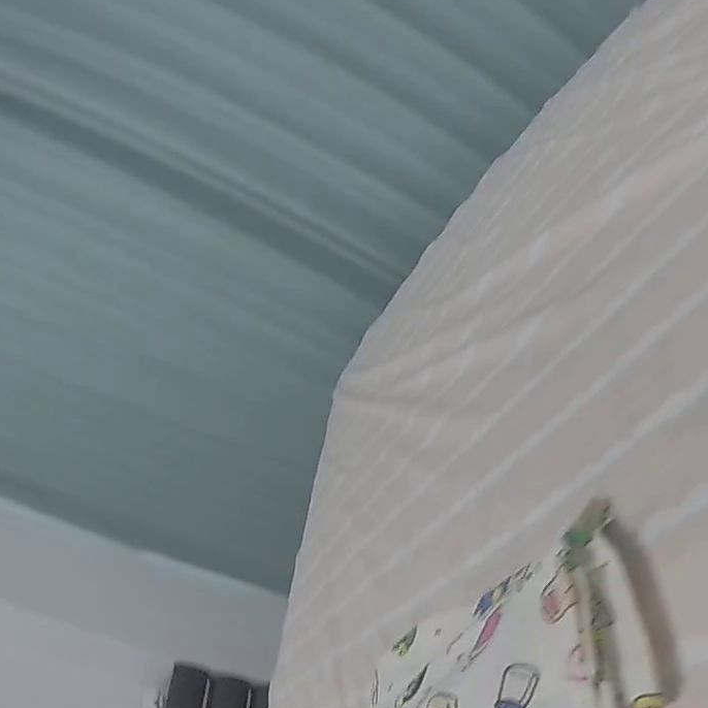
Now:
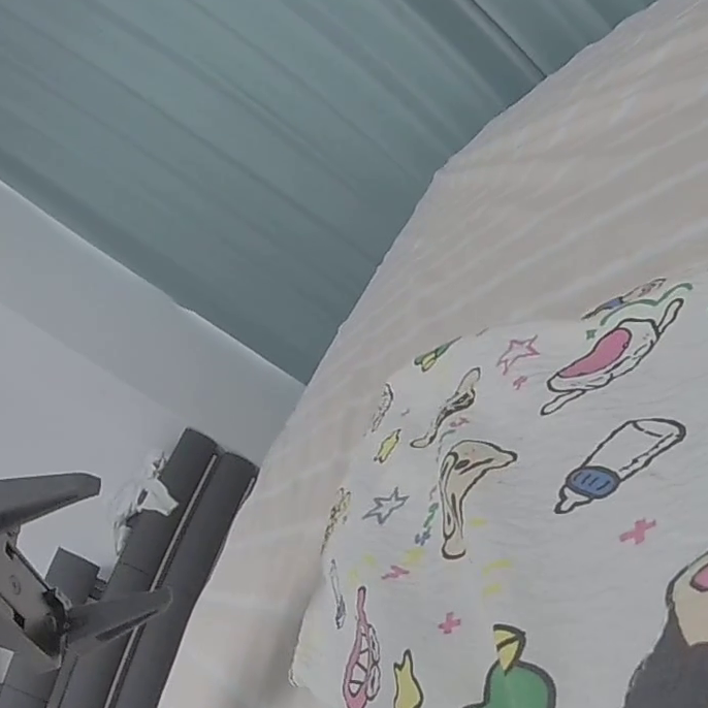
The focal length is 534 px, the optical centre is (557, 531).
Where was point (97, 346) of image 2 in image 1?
[70, 609]
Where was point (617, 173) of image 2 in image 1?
[476, 439]
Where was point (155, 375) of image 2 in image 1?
[130, 622]
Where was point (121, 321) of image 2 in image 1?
[85, 580]
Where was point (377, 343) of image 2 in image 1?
[336, 588]
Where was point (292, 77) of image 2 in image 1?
[181, 331]
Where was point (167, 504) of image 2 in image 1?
out of view
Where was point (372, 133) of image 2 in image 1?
[265, 362]
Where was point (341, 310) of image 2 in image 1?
[283, 517]
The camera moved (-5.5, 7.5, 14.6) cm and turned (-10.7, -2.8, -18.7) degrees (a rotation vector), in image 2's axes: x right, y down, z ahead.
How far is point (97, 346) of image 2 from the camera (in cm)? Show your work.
Same point in image 1: (70, 609)
Lens distortion: too large to triangulate
Estimated depth ≈ 157.6 cm
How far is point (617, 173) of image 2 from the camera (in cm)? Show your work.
Same point in image 1: (476, 439)
Lens distortion: too large to triangulate
Estimated depth ≈ 38.0 cm
